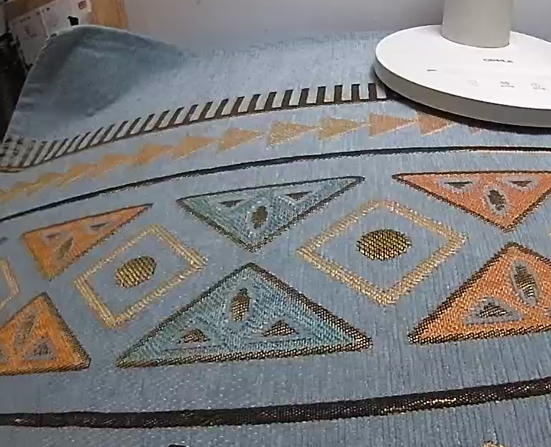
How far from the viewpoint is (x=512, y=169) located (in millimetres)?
185

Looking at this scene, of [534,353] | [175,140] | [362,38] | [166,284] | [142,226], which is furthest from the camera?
[362,38]

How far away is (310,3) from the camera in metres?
0.34

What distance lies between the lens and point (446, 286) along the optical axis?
141 millimetres

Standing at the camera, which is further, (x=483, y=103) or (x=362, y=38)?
(x=362, y=38)

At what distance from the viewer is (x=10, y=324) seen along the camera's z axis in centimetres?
17.2

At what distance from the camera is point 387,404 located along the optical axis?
113 millimetres

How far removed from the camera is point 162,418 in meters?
0.12

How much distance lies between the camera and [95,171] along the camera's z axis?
0.834 ft

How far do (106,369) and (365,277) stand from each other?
0.320 feet

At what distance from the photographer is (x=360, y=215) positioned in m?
0.17

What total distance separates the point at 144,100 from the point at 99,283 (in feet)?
0.62

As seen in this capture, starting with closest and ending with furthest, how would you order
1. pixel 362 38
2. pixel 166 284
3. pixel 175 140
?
1. pixel 166 284
2. pixel 175 140
3. pixel 362 38

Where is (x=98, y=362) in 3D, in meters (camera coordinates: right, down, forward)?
(-0.066, 0.045, 0.145)

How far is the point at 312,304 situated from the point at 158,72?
277 mm

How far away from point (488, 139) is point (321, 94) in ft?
0.35

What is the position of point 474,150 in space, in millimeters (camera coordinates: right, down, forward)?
(94, -39, 200)

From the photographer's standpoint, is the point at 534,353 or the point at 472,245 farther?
the point at 472,245

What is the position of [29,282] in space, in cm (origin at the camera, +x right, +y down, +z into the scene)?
(-12.1, 2.0, 19.1)

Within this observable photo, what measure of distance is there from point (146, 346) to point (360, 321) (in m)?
0.07

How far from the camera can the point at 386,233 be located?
0.540 feet

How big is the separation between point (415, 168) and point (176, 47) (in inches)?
9.83

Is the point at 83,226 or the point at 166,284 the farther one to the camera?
the point at 83,226
